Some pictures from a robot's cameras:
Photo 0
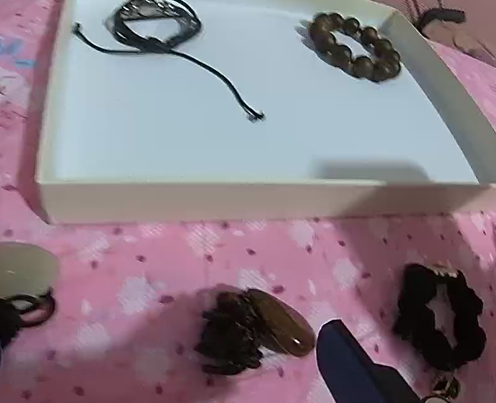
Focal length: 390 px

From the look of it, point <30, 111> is 19.2 cm from the camera.
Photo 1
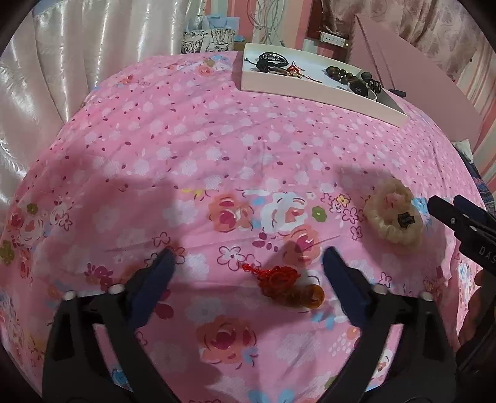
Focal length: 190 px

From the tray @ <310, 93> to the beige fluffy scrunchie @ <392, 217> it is 21.6 cm.
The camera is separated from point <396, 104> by 28.0 cm.
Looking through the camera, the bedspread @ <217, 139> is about 19.0 cm away.
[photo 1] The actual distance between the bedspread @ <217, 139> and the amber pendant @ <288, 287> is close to 15.2 cm.
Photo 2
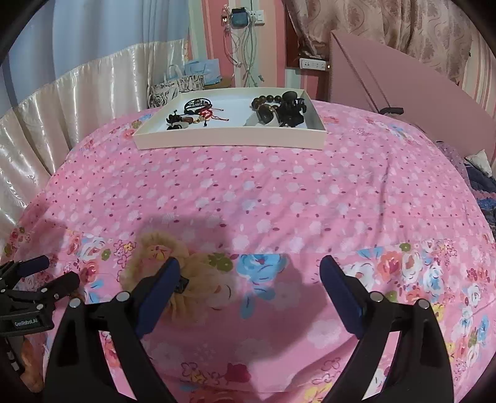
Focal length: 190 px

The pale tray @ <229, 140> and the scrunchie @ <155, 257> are 19.9 cm apart.
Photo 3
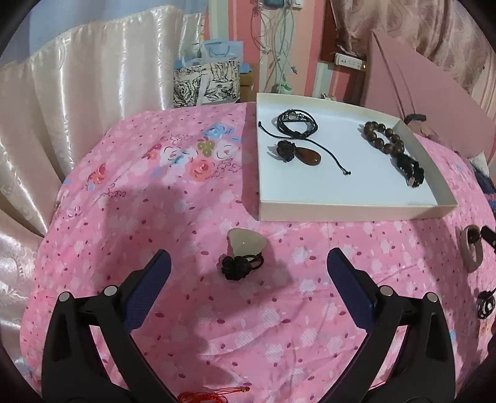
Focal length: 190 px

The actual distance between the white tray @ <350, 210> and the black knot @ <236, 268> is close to 12.0 cm.
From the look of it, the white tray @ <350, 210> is 16.9 cm from the camera.
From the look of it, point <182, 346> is 11.1 cm from the camera.
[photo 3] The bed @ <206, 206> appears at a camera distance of 19.1 cm.
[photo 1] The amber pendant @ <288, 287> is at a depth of 11.7 cm.
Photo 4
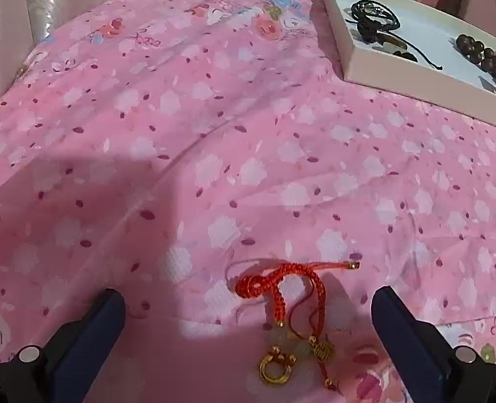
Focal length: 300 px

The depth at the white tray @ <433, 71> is 19.5 cm.
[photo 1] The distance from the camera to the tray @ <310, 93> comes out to 25.5 cm.
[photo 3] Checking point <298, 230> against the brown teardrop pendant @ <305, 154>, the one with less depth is point <298, 230>.
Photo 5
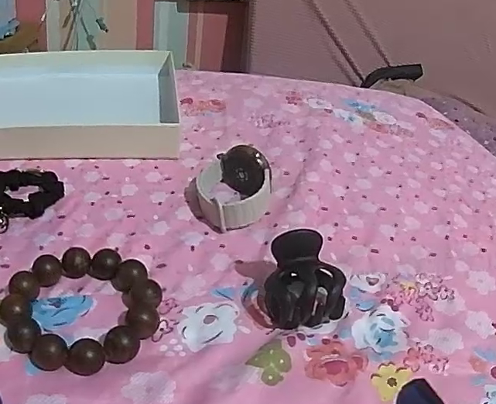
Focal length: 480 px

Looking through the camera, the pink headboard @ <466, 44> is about 122.2 cm away.
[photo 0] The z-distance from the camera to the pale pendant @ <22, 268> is 14.0 cm.
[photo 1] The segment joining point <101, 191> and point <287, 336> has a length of 18.3 cm.
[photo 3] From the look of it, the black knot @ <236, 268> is 14.4 cm from the camera.
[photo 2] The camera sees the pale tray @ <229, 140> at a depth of 28.1 cm.
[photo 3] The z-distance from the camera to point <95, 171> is 21.9 cm.
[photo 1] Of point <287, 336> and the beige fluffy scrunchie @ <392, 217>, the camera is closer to point <287, 336>.
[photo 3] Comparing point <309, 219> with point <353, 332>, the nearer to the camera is point <353, 332>.
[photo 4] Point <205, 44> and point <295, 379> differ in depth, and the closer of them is point <295, 379>.
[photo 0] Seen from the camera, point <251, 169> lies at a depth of 21.3 cm.
